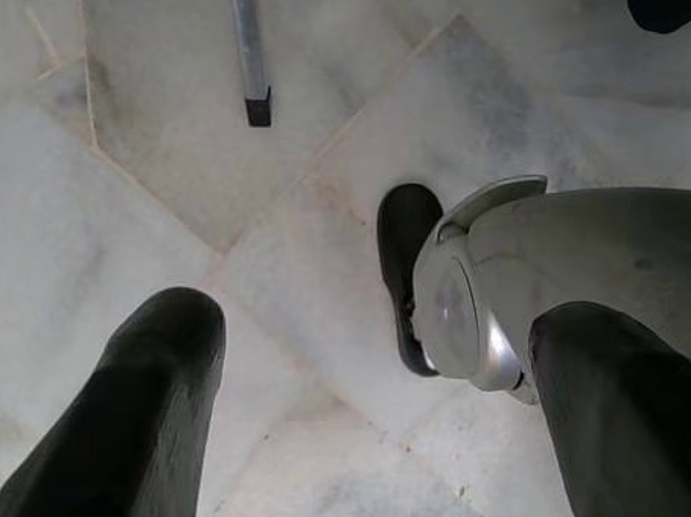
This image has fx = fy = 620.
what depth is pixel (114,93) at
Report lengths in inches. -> 23.9 in
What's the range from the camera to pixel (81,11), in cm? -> 60.0 cm
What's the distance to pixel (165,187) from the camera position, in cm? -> 61.6 cm
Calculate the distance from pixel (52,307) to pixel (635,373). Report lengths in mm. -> 645 mm
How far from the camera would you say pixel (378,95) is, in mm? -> 611 mm
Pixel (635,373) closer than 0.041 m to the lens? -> no
